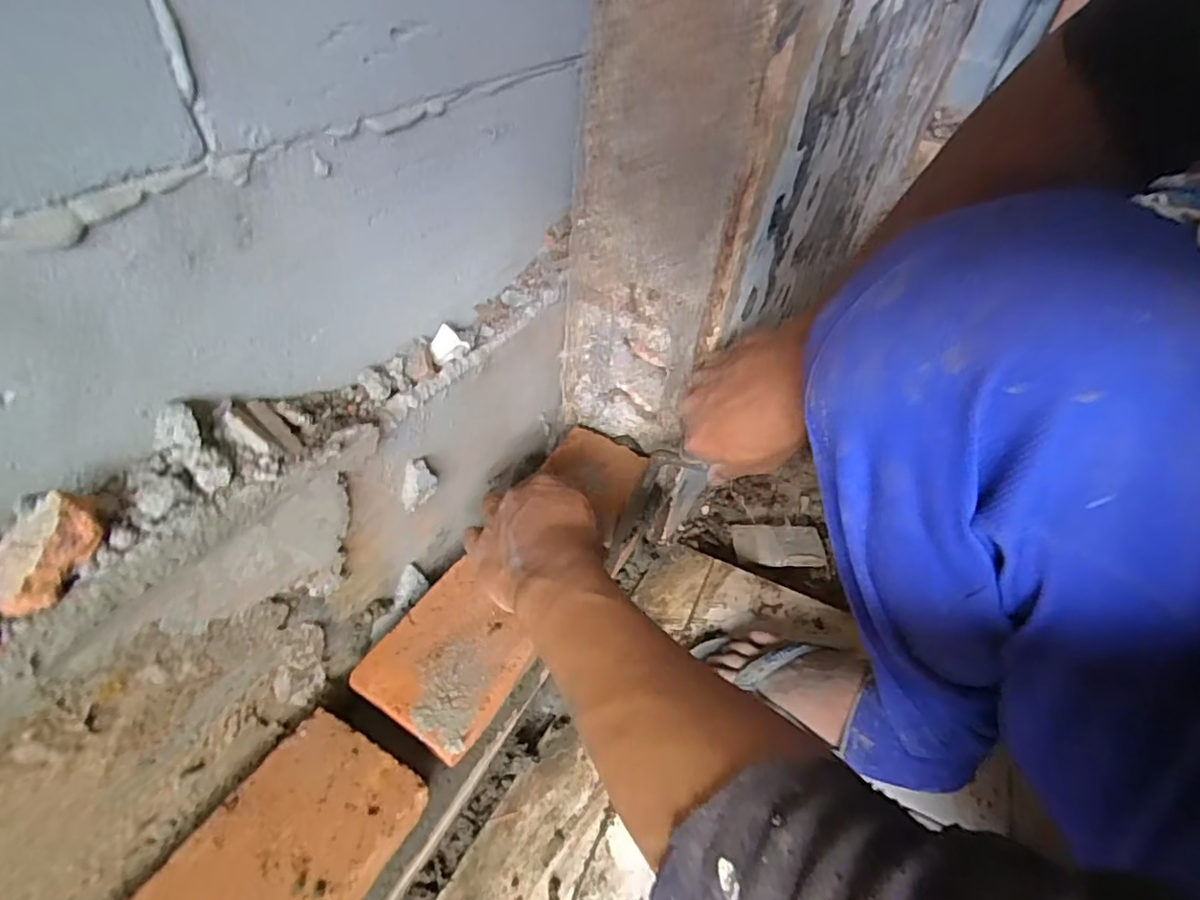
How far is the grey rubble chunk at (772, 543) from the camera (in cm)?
70.6
